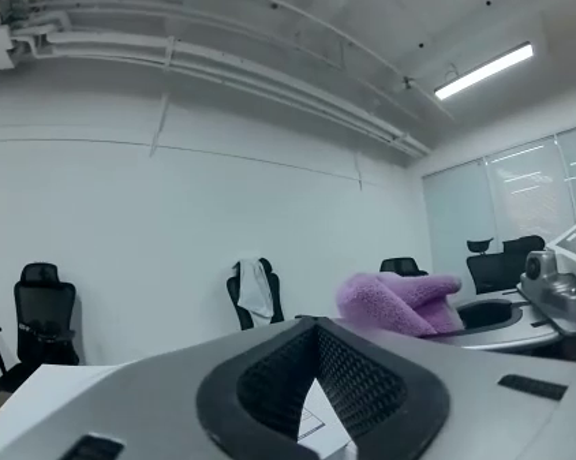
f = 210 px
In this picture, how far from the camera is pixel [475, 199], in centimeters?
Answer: 224.5
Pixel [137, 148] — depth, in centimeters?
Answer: 155.4
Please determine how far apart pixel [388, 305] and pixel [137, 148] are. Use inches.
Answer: 84.7
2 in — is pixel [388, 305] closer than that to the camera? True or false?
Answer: False
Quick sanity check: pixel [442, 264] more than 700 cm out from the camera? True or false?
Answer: False
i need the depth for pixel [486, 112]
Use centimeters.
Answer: 196.1
